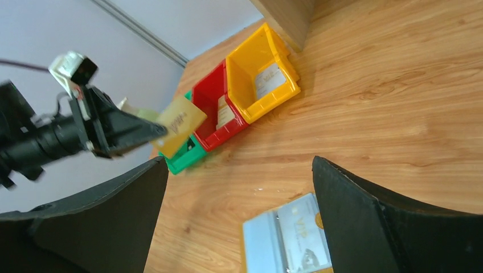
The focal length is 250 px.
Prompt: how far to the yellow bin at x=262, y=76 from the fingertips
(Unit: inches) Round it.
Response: 17 inches.

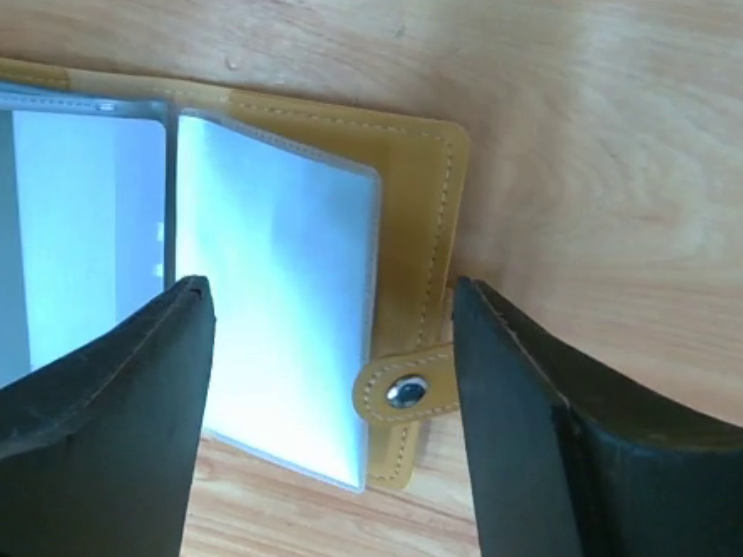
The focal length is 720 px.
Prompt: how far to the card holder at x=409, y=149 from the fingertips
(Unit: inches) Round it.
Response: 2 inches.

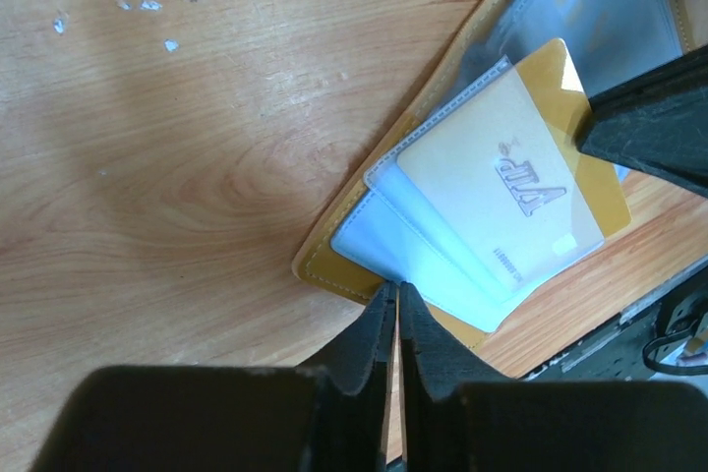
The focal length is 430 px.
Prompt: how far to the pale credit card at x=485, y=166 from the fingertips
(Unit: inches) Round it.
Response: 2 inches.

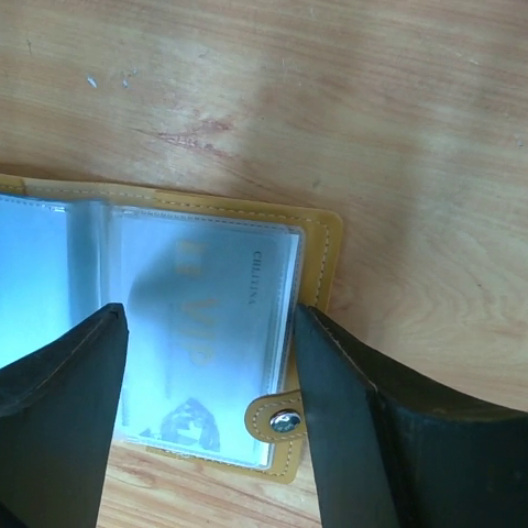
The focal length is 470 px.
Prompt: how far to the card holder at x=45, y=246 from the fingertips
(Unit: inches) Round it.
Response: 2 inches.

